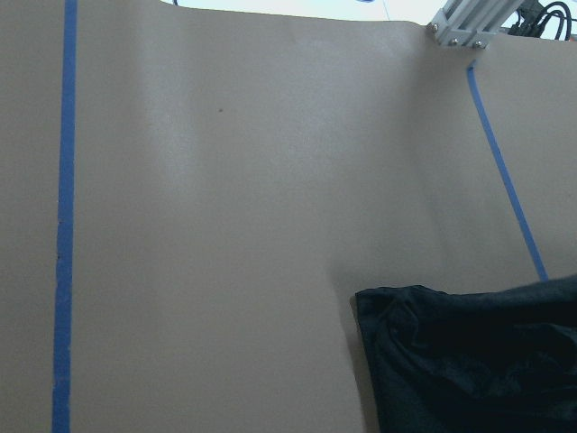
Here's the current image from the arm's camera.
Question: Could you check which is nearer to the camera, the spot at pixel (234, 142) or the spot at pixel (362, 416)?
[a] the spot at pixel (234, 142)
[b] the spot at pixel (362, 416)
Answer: b

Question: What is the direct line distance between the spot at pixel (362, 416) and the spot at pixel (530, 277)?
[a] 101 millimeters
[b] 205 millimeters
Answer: b

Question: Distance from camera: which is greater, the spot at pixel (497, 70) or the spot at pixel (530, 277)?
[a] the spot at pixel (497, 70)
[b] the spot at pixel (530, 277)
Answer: a

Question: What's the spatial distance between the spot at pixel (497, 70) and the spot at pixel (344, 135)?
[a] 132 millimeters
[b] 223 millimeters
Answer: b

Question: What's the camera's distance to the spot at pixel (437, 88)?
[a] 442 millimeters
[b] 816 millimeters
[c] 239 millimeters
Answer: a

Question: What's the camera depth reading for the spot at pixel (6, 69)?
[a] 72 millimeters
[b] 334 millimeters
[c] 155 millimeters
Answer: b

